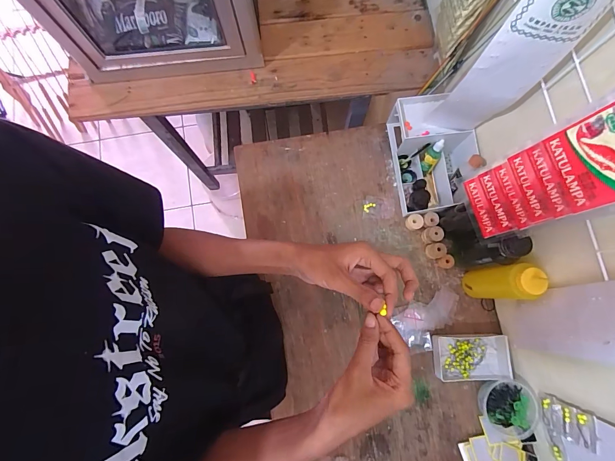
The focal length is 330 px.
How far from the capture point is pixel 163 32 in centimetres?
61.7

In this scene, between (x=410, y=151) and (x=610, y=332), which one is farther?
(x=410, y=151)

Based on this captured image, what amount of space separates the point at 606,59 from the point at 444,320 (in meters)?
0.488

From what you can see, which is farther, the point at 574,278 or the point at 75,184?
the point at 574,278

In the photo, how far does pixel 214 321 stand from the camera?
1.400 feet

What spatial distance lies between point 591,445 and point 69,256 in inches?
27.48

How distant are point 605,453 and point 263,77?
0.838m

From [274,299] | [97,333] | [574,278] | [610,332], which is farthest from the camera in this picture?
[274,299]

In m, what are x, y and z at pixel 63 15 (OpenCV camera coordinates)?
(-0.404, -0.356, 0.540)

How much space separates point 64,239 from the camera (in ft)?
0.925

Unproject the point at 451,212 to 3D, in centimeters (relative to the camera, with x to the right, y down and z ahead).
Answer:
(29.8, -3.8, 67.8)

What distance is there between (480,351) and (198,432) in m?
0.556

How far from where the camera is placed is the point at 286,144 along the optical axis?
749 millimetres

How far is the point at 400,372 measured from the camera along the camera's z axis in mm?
332

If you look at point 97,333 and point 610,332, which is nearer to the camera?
point 97,333

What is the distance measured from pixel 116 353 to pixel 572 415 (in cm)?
63.5

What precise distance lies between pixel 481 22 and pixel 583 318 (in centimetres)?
48.2

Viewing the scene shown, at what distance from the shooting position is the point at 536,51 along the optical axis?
0.399 metres

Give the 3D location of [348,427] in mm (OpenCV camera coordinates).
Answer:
(40, 191, 316)

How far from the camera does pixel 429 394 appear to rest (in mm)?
650

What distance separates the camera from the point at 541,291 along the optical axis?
51.1cm

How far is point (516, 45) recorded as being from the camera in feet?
1.303

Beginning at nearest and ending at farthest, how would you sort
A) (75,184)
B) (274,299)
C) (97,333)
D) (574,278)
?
(97,333), (75,184), (574,278), (274,299)
